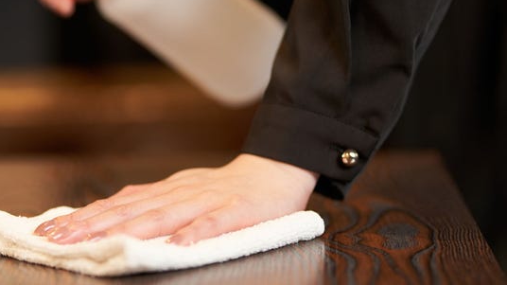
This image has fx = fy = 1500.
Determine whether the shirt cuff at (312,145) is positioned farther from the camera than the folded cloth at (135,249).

yes

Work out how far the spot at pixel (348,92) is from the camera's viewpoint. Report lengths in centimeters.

The depth is 95.4 centimeters.

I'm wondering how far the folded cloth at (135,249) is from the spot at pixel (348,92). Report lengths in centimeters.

About 20.8 centimeters.

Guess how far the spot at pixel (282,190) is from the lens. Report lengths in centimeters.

Its depth is about 93.5 centimeters.

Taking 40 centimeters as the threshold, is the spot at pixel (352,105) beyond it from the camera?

yes

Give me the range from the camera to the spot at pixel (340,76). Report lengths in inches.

About 37.5 inches.

